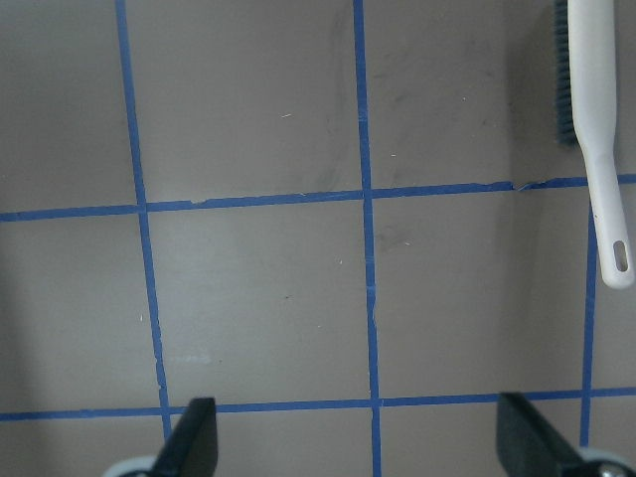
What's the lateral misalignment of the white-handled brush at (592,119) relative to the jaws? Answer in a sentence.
The left-right offset of the white-handled brush at (592,119) with respect to the end effector is 9.3 inches right.

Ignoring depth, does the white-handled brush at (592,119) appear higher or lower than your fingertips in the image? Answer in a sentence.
The white-handled brush at (592,119) is higher in the image.

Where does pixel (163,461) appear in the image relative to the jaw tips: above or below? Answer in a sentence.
Pixel (163,461) appears below the jaw tips in the image.

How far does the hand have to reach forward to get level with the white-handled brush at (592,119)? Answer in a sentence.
The remaining forward travel before the fingers are even with the white-handled brush at (592,119) is 11.1 inches.

